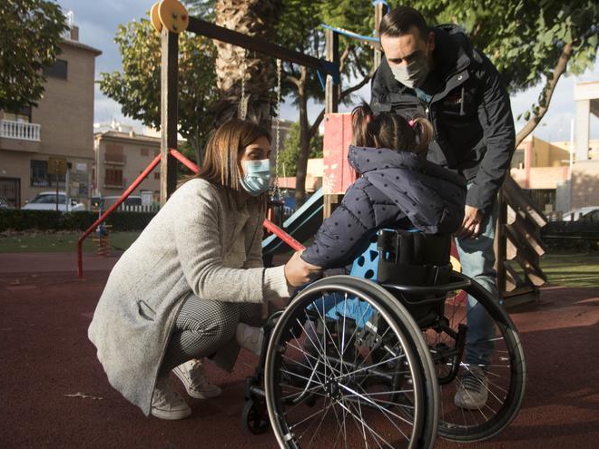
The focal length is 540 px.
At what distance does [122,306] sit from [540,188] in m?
35.2

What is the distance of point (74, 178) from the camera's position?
32.4 meters

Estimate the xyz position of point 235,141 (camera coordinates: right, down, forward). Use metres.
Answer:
(-0.24, -0.32, 2.07)

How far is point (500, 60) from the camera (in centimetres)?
745

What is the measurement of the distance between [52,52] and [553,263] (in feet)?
46.2

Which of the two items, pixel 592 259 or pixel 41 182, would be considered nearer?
pixel 592 259

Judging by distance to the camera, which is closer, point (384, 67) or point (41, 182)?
point (384, 67)

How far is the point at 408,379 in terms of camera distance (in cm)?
161

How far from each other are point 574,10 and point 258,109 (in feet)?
12.1

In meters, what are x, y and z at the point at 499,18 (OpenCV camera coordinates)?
(2.77, -2.85, 7.41)

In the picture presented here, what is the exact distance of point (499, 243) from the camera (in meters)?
4.58

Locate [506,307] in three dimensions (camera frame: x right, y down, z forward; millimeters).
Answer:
(1772, 705, 4580)

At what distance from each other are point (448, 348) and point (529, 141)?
36.9m

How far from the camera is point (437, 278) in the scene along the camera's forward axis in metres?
1.75

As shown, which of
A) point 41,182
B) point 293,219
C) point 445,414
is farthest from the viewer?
point 41,182

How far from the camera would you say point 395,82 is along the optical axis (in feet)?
8.65

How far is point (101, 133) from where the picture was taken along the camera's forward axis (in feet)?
160

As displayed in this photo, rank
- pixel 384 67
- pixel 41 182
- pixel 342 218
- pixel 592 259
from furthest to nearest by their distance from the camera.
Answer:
pixel 41 182, pixel 592 259, pixel 384 67, pixel 342 218

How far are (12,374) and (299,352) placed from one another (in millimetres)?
1589

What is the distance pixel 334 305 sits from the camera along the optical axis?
1.81m

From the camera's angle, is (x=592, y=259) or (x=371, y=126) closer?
(x=371, y=126)

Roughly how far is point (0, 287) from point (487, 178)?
5065mm

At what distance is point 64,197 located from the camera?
23617mm
